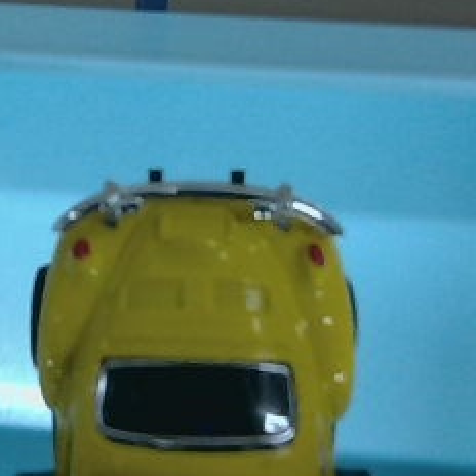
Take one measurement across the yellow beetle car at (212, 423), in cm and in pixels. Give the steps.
Actual size ~ 3.9 cm
Opposite edges: (56, 423), (333, 423)
Apparent size = 333 - 56 = 277 px
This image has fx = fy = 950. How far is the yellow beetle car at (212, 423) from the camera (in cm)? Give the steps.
Distance from the camera = focal length * actual size / apparent size = 950 * 3.9 / 277 = 13.4 cm
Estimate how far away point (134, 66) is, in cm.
21.1
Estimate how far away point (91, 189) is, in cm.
32.3
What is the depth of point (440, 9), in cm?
29.4
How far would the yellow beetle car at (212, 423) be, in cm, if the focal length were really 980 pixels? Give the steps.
Distance from the camera = focal length * actual size / apparent size = 980 * 3.9 / 277 = 13.8 cm
